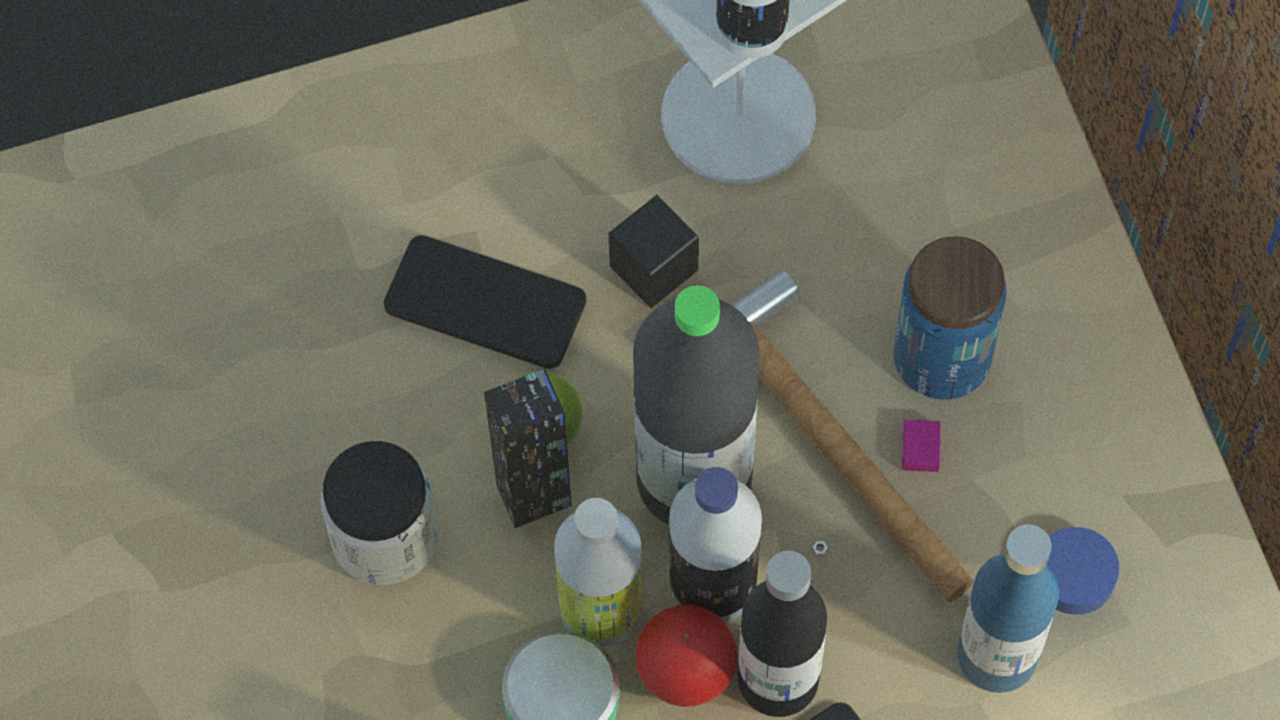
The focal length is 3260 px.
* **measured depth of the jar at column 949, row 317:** 2.36 m.
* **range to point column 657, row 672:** 2.35 m.
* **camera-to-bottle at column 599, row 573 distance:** 2.29 m.
